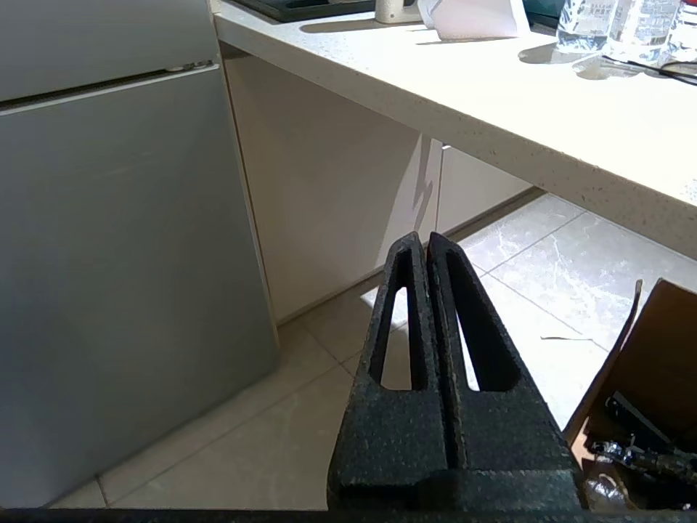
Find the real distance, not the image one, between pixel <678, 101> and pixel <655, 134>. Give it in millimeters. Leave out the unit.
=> 100
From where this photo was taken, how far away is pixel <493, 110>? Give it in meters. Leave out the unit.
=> 0.454
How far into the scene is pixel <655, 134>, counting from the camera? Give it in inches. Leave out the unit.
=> 15.7
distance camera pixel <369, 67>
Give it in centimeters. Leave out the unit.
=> 56.5
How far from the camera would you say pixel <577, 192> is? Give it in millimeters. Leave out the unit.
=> 381
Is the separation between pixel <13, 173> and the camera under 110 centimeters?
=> Yes
